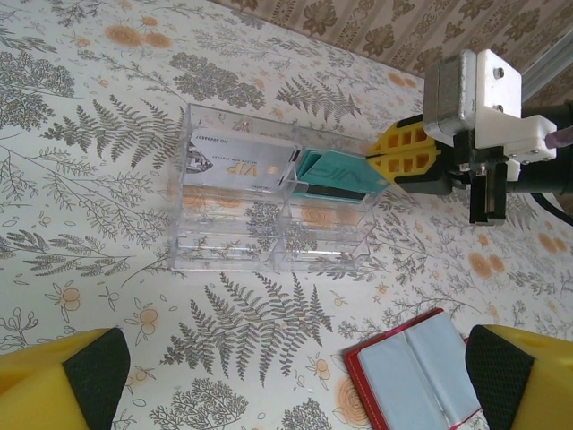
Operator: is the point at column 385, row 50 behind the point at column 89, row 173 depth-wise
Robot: yes
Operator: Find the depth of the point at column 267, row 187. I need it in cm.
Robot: The photo places the point at column 267, row 187 at a depth of 32.6 centimeters.
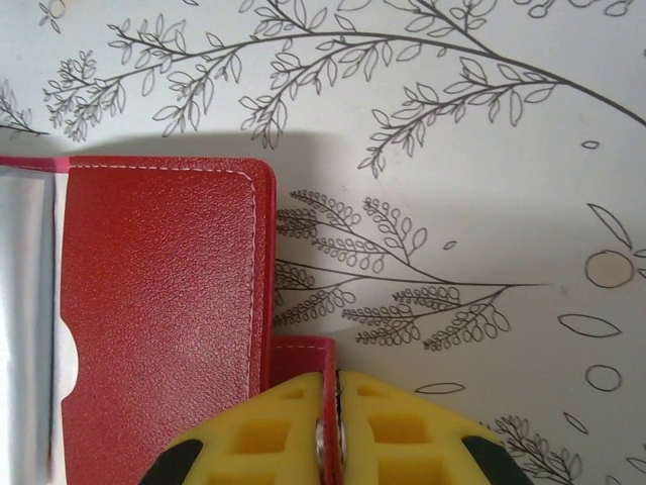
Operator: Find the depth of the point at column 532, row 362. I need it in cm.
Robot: The photo places the point at column 532, row 362 at a depth of 8.4 centimeters.
